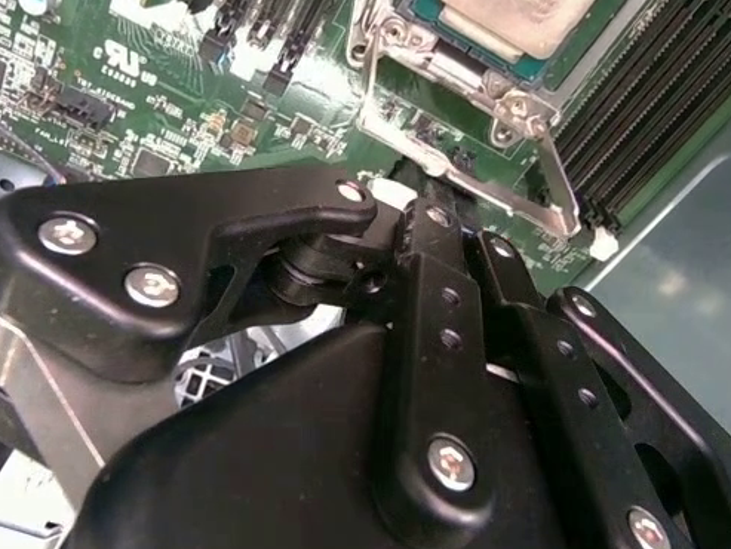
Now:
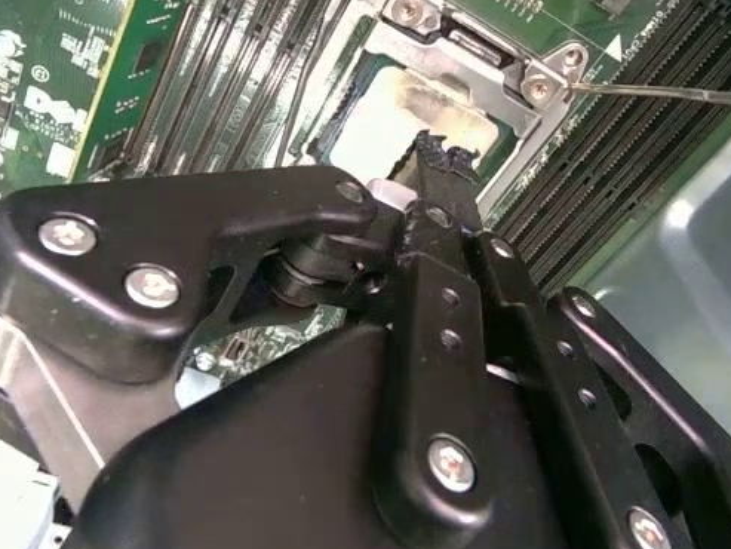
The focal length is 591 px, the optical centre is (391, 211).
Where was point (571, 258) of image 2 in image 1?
[683, 124]
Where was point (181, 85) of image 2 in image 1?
out of view
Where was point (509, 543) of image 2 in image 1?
on the gripper
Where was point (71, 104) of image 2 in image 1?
out of view
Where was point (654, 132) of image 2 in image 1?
out of view
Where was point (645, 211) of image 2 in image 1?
out of view
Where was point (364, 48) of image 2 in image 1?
out of view
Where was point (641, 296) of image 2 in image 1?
out of view
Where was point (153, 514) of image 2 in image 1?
on the gripper
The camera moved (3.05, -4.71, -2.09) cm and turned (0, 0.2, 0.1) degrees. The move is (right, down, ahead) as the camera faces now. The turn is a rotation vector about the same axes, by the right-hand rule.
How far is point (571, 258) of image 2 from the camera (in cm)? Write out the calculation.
Same point in image 1: (683, 124)
Lens distortion: small
Without the rotation = (683, 124) rotated by (0, -0.2, -0.1) degrees = (680, 124)
Disparity in y = 124 - 258 = -134 px
Pixels from centre = 124 - 211 = -87 px
Depth = (focal length × move down - pixels from centre × move ahead) / disparity = (591 × (-4.71) - (-87) × (-2.09)) / (-134) = (-2783.61 - 181.83) / (-134) = -2965.44 / (-134) = 22.1 cm
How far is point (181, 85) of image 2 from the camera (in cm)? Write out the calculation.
Same point in image 1: out of view, so can't triangulate
Depth by eye ≈ 17.8 cm
